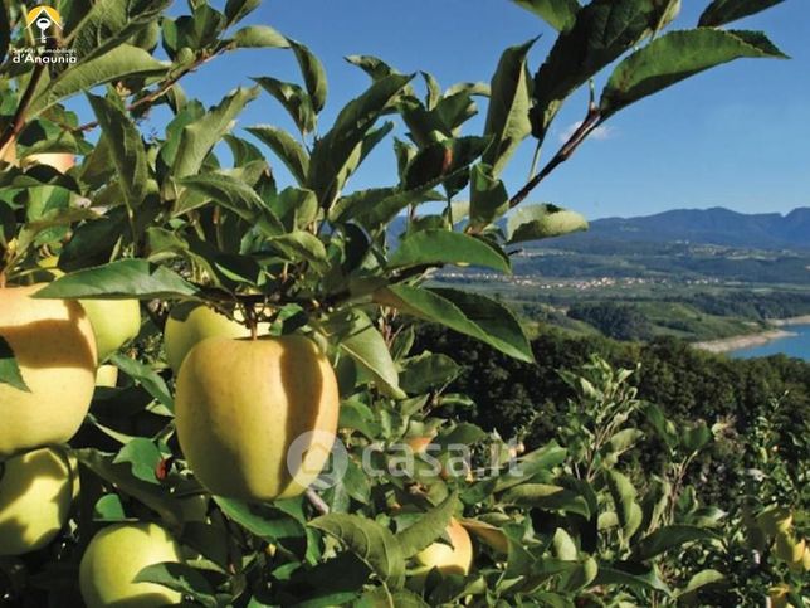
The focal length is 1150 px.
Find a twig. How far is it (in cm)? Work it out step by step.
Location: (560, 154)
Opposite edges: (510, 208), (599, 112)
Size in the image = sqrt((599 - 510)^2 + (208 - 112)^2) = 131 px
Real size: about 6.1 cm
Distance from the camera = focal length * real size / size in the image = 1150 * 6.1 / 131 = 53.5 cm
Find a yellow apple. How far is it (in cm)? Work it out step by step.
Location: (255, 414)
Opposite edges: (238, 497), (273, 337)
Size in the image = sqrt((273 - 238)^2 + (497 - 337)^2) = 164 px
Real size: about 8.2 cm
Distance from the camera = focal length * real size / size in the image = 1150 * 8.2 / 164 = 57.5 cm
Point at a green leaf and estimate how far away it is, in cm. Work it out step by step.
Location: (672, 64)
Opposite edges: (603, 91), (771, 45)
Size in the image = sqrt((771 - 603)^2 + (91 - 45)^2) = 174 px
Real size: about 7.8 cm
Distance from the camera = focal length * real size / size in the image = 1150 * 7.8 / 174 = 51.6 cm
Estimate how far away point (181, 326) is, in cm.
68.1
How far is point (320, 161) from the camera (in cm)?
56.2
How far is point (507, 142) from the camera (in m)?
0.552
